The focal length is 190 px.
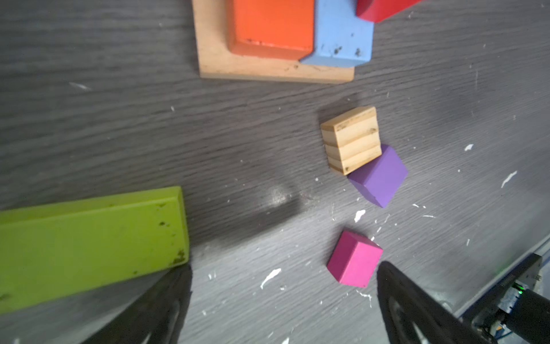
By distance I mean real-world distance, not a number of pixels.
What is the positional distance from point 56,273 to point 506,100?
349 mm

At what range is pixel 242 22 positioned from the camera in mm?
62

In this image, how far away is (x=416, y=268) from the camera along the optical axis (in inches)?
7.54

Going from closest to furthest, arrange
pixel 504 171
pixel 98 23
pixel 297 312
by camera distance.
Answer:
pixel 98 23
pixel 297 312
pixel 504 171

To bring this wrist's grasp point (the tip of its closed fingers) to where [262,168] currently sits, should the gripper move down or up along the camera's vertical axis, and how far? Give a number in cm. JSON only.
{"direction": "up", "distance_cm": 4.9}

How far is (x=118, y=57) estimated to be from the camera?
0.241 feet

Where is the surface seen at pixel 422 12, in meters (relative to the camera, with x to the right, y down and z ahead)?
(0.095, -0.095, 0.128)

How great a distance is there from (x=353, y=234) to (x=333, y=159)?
5.9cm

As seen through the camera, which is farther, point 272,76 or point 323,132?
point 323,132

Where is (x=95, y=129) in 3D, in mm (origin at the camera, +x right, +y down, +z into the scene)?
(-73, -13, 75)

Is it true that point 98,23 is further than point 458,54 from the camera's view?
No

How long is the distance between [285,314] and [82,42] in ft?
0.564

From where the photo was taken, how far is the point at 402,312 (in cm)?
8.0

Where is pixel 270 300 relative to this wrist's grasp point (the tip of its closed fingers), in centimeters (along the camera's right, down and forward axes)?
(-0.6, 3.3, 3.4)

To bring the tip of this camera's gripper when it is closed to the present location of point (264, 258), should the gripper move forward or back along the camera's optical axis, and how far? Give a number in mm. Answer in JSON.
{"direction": "forward", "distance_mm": 25}

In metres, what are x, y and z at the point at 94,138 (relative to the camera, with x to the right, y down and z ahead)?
(-0.074, -0.010, 0.076)

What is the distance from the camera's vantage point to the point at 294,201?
0.391 feet

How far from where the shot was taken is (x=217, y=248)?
106mm

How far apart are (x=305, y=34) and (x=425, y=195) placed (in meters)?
0.173

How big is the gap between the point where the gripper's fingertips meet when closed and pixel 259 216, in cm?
3.1

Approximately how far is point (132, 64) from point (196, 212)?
0.215 ft

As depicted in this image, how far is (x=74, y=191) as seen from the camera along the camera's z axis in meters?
0.078

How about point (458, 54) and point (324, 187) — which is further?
point (458, 54)

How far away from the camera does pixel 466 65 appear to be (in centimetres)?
15.7

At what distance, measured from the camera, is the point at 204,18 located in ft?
0.228

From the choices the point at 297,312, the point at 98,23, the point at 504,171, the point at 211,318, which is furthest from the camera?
the point at 504,171

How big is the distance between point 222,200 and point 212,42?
6.7cm
